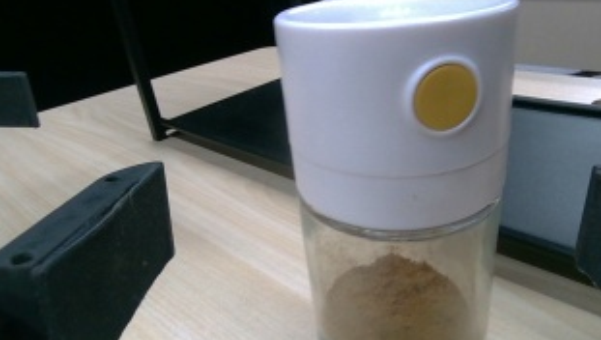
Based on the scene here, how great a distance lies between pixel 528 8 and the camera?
55.26 inches

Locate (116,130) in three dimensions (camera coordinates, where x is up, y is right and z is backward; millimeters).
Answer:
(41, -186, -440)

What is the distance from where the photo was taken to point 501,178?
108mm

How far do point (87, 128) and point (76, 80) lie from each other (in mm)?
771

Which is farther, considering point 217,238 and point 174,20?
point 174,20

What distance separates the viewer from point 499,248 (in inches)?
8.33

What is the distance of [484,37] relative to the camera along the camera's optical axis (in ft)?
0.276

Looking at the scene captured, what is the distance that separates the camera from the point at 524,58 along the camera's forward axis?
149.5 cm

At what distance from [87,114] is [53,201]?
0.208 m

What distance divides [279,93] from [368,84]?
36.8 centimetres

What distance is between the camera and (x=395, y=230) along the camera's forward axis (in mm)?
104

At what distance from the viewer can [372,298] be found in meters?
0.119

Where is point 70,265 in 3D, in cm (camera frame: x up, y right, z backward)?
(-1.4, -3.4, -6.5)

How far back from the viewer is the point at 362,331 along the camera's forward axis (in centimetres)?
12.8

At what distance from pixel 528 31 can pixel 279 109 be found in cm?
140.7

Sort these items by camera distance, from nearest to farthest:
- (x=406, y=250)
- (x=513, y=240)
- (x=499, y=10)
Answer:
(x=499, y=10)
(x=406, y=250)
(x=513, y=240)

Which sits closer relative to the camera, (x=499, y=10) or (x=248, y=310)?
(x=499, y=10)

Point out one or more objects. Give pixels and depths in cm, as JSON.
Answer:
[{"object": "jar", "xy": [397, 184], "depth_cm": 9.7}, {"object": "yellow button", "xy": [445, 95], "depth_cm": 8.6}]
